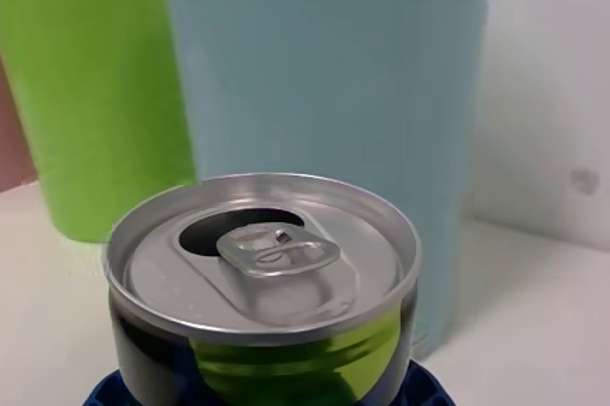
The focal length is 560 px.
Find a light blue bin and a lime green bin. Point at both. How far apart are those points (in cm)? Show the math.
Light blue bin: at (377, 58), depth ≈ 21.7 cm
Lime green bin: at (89, 61), depth ≈ 38.1 cm
Gap in the image plane ≈ 16.8 cm
Depth gap = 38.1 - 21.7 = 16.4 cm
Total distance = √(gap in the image plane² + depth gap²) = √(16.8² + 16.4²) = 23.5 cm
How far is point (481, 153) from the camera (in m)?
0.41
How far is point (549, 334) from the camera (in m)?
0.31
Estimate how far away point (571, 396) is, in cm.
27.5
